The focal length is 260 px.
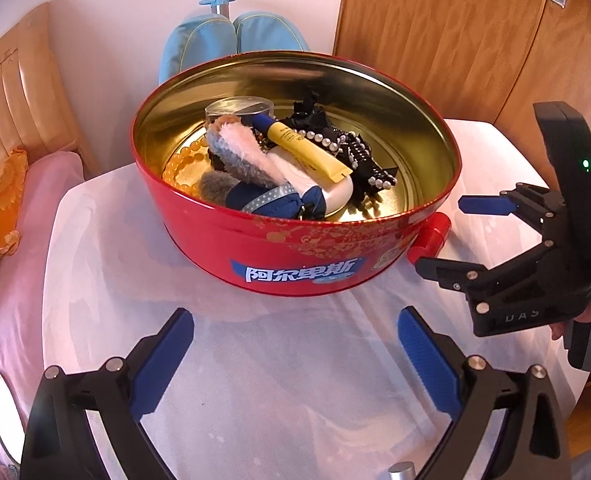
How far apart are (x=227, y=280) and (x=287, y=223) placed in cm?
9.0

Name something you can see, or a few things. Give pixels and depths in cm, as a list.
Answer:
- red tin (297, 254): 12.8 cm
- white cloth (281, 367): 15.2 cm

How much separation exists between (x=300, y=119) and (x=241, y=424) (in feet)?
0.81

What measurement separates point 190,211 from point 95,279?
13.9 cm

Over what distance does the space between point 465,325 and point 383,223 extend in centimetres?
14.2

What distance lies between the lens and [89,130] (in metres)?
0.71

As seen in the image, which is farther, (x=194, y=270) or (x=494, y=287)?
(x=194, y=270)

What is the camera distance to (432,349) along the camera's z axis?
0.08 metres

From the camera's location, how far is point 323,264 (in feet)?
0.45

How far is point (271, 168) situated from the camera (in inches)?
5.69

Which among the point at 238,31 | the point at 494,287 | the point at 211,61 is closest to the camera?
the point at 494,287

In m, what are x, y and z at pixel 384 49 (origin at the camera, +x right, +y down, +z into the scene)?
(0.292, -0.619, 0.625)

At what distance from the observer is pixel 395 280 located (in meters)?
0.19

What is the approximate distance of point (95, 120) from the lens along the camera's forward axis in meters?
0.69

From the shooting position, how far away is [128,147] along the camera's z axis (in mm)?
874

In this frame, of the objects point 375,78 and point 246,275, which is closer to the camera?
point 246,275

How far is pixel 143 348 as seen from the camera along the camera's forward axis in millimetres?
75

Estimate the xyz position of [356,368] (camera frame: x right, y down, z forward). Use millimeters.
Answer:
(41, 87, 154)
